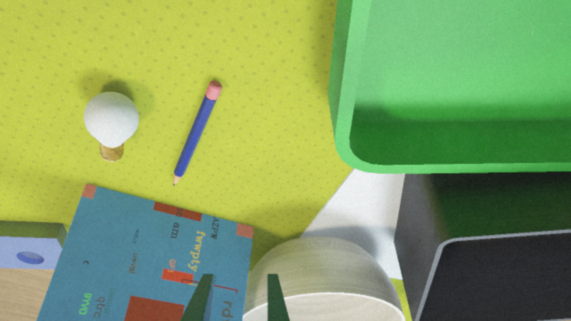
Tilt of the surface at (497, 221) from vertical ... 0°
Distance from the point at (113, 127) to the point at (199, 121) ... 49 mm
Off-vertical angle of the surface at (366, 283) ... 4°
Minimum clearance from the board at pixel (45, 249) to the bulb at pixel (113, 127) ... 115 mm
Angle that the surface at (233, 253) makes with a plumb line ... 13°
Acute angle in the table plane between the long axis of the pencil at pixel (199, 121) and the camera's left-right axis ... 65°
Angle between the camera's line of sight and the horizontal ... 43°
